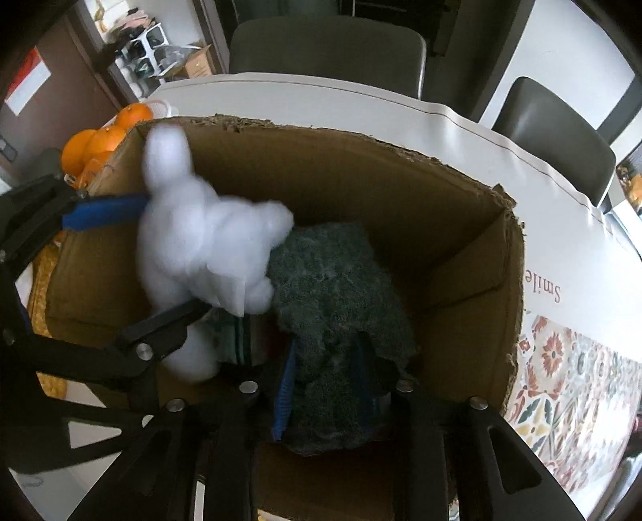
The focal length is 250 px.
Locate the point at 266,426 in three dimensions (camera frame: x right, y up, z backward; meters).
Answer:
(-0.018, -0.045, -0.063)

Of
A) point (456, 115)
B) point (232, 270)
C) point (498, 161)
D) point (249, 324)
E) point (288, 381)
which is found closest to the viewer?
point (288, 381)

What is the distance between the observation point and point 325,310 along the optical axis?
0.408 ft

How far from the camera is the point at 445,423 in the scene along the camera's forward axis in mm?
62

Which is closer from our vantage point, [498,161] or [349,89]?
[498,161]

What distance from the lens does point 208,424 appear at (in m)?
0.063

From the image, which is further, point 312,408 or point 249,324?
point 249,324

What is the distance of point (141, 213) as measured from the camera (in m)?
0.120

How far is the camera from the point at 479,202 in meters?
0.096

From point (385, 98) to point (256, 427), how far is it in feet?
1.397

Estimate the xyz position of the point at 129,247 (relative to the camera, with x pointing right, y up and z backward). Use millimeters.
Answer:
(-148, 22, -144)

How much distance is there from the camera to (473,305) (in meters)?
0.108

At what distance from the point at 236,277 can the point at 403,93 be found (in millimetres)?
405

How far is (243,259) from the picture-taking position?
0.118m

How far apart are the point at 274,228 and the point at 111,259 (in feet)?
0.416

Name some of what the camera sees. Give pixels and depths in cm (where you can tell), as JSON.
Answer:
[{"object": "box", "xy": [401, 180], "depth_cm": 10.6}, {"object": "striped fabric", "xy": [237, 337], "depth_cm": 15.0}, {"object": "dark green fuzzy cloth", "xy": [341, 297], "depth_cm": 12.6}, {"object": "patterned mat", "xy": [570, 385]}]

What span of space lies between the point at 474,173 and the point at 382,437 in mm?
332

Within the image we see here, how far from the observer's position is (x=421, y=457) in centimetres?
4.5
